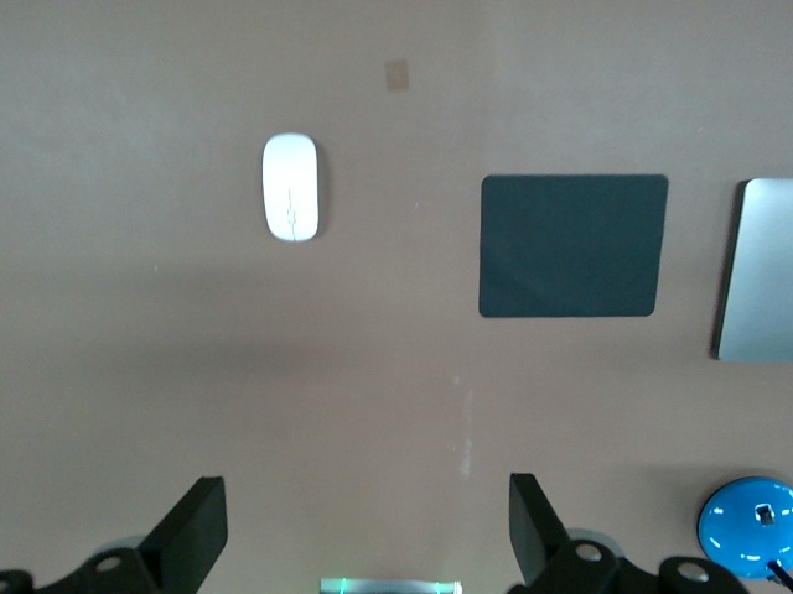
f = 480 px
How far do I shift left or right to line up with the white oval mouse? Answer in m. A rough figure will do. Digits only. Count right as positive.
-0.11
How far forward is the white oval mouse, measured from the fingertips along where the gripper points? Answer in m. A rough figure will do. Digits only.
0.37
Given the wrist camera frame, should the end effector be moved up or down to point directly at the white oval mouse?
up
